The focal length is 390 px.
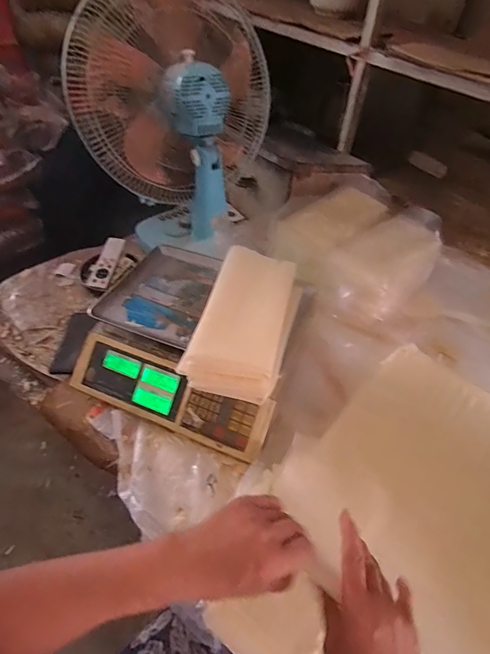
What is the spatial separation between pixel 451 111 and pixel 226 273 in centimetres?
117.0

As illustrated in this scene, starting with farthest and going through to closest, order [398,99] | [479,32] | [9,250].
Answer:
[9,250] > [398,99] > [479,32]

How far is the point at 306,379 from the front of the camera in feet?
2.186

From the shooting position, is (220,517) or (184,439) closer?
(220,517)

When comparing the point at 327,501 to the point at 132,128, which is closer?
the point at 327,501

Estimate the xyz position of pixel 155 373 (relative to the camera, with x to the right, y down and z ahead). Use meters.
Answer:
(-0.141, 0.074, 0.609)

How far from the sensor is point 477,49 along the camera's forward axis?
3.523ft

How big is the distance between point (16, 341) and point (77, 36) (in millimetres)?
577

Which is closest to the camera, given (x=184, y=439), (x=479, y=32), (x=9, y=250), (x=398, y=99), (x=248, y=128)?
(x=184, y=439)

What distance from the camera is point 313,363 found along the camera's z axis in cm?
68.5

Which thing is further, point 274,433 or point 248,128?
point 248,128

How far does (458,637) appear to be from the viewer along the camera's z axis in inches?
16.62

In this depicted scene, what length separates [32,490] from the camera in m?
1.023

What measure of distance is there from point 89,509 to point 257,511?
816mm

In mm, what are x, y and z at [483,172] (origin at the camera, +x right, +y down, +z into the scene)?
(795, -517, 1290)

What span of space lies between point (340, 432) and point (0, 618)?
0.446 metres

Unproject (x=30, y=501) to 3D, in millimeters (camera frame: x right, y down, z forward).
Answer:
(-562, 455, 1010)

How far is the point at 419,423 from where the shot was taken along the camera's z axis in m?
0.607

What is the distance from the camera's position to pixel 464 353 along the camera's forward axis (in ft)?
2.325

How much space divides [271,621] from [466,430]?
0.395m

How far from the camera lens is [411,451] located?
0.579 meters

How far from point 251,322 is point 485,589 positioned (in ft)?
1.396

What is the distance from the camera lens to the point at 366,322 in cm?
73.3
